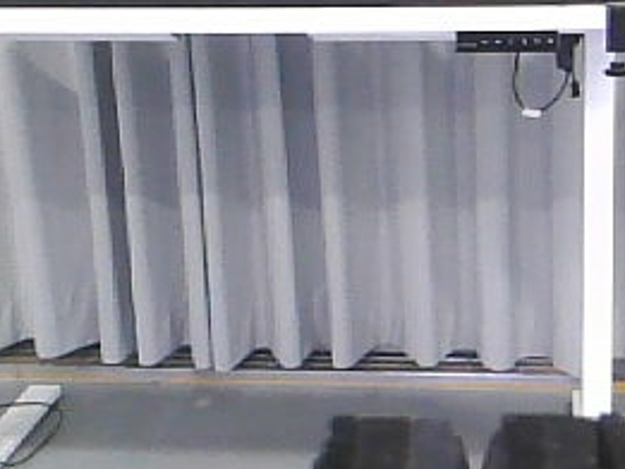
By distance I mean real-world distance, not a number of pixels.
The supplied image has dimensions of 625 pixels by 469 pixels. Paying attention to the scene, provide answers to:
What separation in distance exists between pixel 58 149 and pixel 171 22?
38.33 inches

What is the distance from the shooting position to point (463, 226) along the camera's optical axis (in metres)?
2.327

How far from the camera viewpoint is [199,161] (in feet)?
7.609

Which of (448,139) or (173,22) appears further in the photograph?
(448,139)

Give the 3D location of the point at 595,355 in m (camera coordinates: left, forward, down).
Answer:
(-0.439, 1.822, 0.191)

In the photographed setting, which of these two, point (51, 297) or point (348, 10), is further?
point (51, 297)

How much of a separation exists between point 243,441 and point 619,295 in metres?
0.785

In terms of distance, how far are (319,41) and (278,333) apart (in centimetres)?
60.9

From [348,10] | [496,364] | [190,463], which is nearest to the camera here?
[348,10]

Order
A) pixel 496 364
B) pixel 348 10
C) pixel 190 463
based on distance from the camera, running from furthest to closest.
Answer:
pixel 496 364 → pixel 190 463 → pixel 348 10

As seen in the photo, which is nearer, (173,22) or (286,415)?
(173,22)

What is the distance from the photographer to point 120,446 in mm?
2233

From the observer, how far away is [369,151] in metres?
2.297

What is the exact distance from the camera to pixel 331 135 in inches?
89.20

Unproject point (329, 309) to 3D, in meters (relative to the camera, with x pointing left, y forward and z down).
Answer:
(-0.034, 2.399, 0.151)

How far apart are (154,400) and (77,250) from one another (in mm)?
348

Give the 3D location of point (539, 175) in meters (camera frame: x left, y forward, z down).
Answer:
(-0.437, 2.253, -0.113)

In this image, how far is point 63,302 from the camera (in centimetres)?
253.3

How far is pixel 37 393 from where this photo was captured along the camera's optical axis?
7.984 ft

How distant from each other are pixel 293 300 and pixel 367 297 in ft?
0.485

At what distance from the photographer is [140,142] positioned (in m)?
2.349

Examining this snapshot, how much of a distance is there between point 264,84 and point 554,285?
688 mm

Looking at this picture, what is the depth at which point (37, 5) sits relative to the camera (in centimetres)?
156.4
